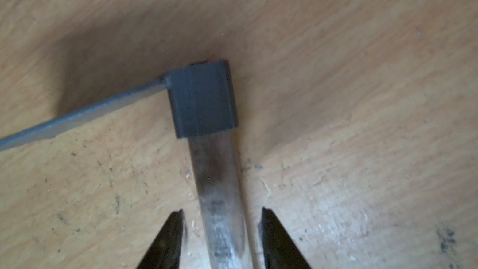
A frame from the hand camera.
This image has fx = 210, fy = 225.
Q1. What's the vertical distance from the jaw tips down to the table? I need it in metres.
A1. 0.032

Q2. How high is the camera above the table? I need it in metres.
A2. 0.121

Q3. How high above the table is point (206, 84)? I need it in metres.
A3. 0.031

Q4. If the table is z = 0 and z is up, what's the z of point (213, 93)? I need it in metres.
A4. 0.030

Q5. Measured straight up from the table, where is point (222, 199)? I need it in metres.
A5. 0.027

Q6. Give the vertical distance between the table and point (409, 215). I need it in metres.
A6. 0.000

